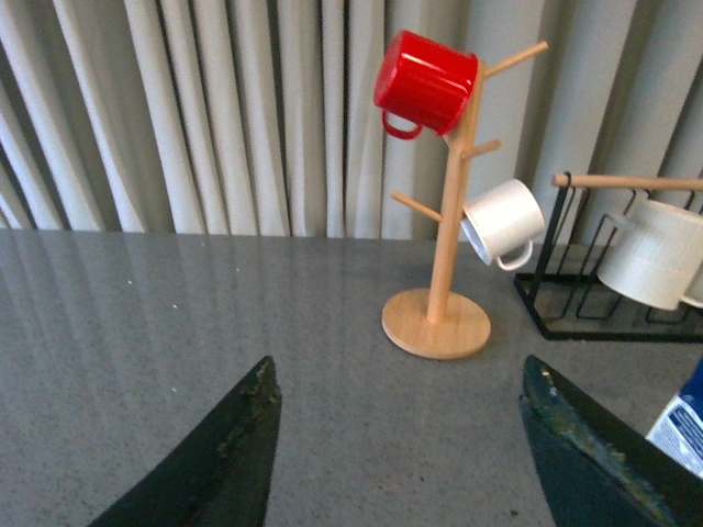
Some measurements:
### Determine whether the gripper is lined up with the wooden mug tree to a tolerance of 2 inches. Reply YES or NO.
NO

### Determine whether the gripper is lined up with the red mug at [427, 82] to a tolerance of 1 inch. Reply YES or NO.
NO

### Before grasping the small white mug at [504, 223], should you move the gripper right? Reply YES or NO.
YES

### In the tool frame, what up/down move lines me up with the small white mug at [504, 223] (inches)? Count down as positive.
4.3

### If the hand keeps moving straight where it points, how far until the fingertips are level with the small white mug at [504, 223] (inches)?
12.9

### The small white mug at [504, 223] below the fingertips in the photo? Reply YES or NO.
NO

